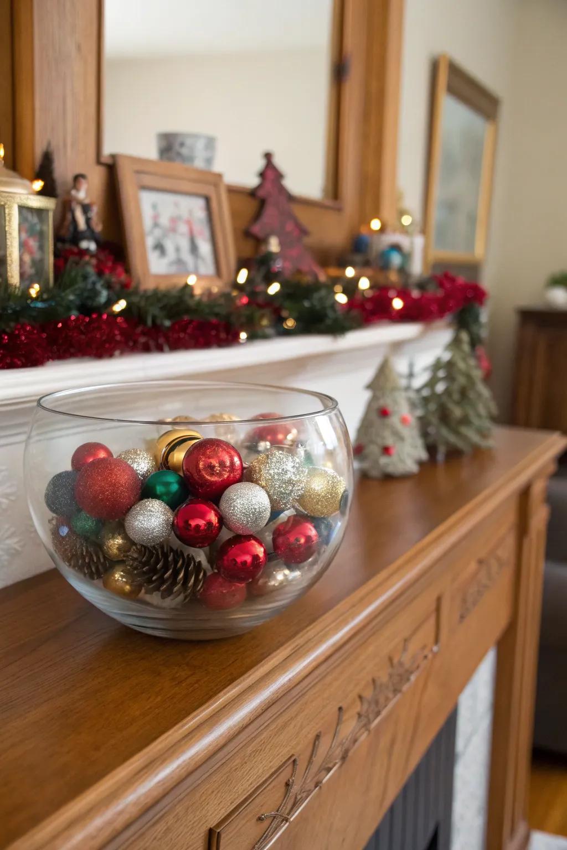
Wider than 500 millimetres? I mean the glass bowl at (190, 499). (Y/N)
N
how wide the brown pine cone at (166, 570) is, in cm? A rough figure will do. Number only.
4
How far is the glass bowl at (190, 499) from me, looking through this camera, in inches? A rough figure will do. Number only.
40
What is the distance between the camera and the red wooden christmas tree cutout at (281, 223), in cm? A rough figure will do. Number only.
177
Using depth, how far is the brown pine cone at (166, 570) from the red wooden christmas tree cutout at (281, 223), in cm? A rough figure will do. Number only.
87
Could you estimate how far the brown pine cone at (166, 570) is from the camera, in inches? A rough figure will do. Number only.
40
